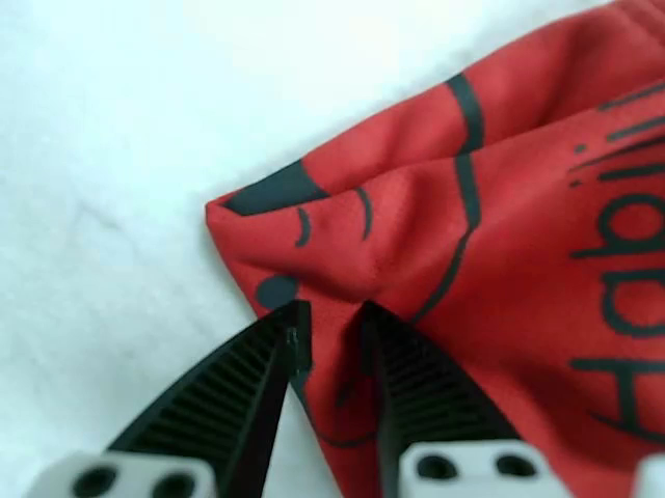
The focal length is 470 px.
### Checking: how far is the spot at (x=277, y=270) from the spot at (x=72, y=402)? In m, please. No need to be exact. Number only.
0.07

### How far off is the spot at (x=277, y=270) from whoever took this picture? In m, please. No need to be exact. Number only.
0.12

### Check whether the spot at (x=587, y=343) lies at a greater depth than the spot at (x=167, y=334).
no

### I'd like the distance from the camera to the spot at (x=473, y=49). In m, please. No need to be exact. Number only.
0.11

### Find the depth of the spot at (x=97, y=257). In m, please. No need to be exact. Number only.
0.12

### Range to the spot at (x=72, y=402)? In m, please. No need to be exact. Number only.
0.13

